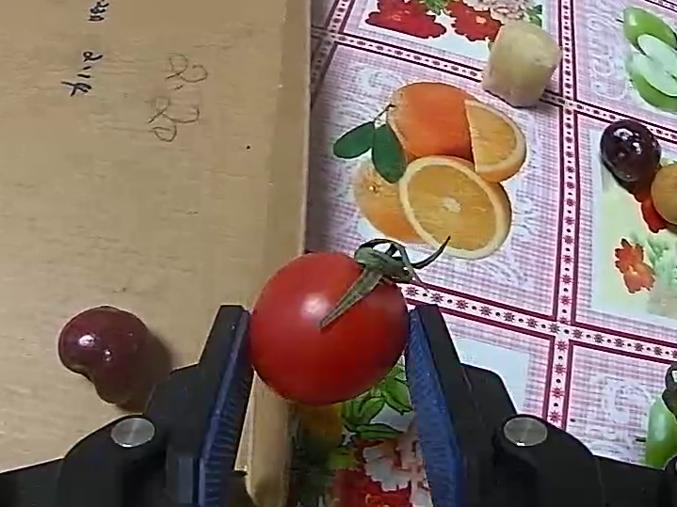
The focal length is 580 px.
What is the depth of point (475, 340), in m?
0.193
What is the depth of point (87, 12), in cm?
26.4
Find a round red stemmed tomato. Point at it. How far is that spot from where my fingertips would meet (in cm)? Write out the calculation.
Where the fingertips would meet: pixel (326, 323), depth ~ 13.1 cm
Round red stemmed tomato: pixel (328, 340), depth ~ 10.4 cm
Ahead = object depth - fingertip depth = 10.4 - 13.1 = -2.7 cm
Right of the fingertips ~ 0.0 cm
Down from the fingertips ~ -0.4 cm
Distance = sqrt(ahead**2 + right**2 + down**2) = sqrt((-2.7)**2 + 0.0**2 + (-0.4)**2) = 2.7 cm
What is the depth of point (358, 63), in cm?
26.9
